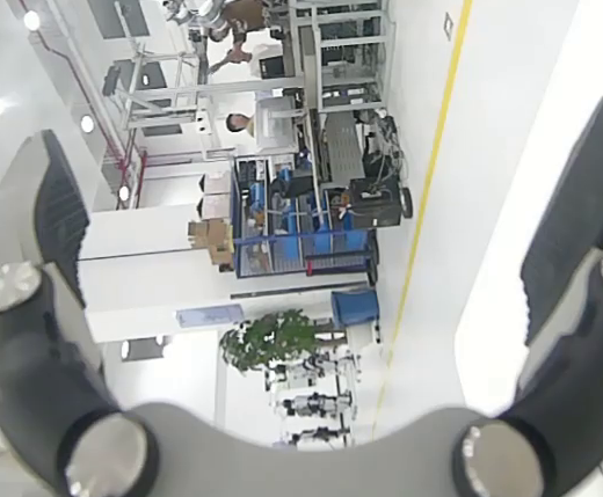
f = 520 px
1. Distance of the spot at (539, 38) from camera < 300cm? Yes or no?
Yes
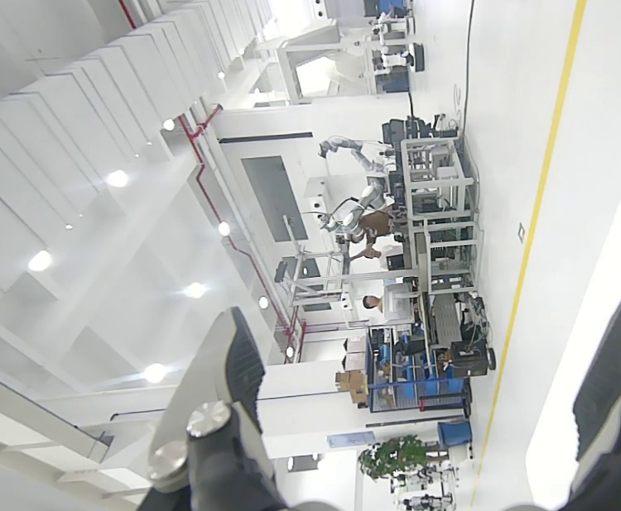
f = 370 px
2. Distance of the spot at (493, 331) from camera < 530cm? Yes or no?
Yes
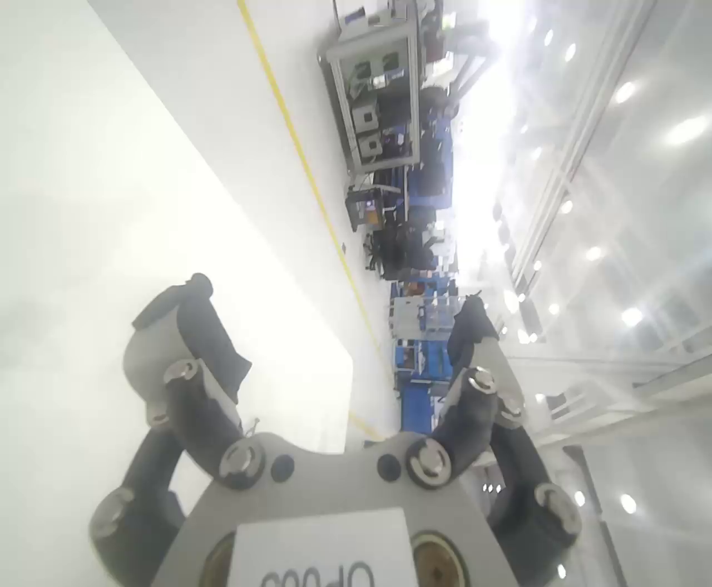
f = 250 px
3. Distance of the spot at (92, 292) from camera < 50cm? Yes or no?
Yes
